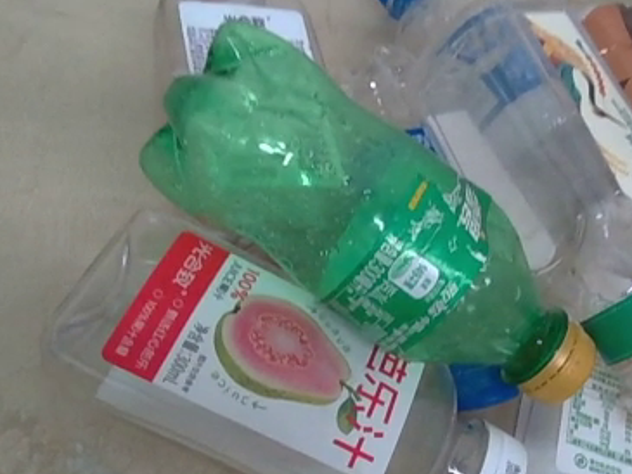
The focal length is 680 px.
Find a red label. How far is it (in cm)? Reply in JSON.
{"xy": [137, 346], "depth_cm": 20.1}
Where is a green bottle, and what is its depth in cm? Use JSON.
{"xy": [265, 153], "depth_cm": 18.7}
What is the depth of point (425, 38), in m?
0.322
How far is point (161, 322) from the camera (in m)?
0.205
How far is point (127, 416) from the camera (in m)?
0.211
